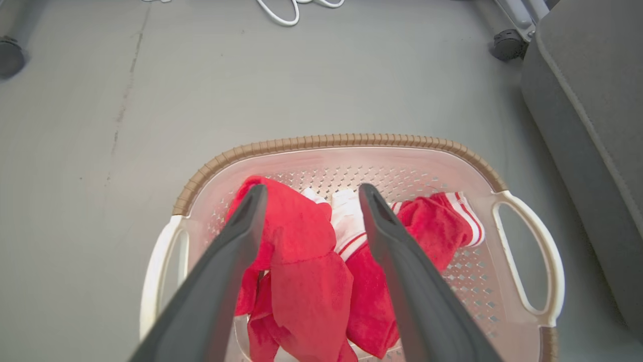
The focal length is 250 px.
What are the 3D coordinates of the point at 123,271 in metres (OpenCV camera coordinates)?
(-0.249, 0.125, 0.300)

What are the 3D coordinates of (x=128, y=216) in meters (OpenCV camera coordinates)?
(-0.261, 0.059, 0.324)

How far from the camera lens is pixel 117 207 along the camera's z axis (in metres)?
0.33

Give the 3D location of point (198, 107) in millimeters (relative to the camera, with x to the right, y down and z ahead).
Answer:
(-199, -107, 396)

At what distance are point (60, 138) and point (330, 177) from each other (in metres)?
0.41

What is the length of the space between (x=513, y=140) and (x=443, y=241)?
358mm

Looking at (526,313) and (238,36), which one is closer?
(526,313)

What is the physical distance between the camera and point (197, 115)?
39.0cm

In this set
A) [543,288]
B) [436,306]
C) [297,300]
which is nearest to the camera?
[436,306]

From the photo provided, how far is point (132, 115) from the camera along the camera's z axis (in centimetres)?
37.6

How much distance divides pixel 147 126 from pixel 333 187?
0.30 m

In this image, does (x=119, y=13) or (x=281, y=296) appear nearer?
(x=281, y=296)

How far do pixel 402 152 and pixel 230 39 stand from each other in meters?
0.40

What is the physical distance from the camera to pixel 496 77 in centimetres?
51.2

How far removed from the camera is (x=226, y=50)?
0.45 m

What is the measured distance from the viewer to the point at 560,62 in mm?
356

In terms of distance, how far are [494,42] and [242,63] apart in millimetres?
541

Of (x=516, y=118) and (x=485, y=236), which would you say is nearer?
(x=485, y=236)

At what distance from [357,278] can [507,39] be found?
59.6cm

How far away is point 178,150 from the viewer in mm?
366

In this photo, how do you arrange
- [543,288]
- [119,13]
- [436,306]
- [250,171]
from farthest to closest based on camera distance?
1. [119,13]
2. [543,288]
3. [250,171]
4. [436,306]

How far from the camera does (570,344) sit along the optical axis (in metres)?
0.33

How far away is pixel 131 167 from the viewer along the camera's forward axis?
0.35 meters
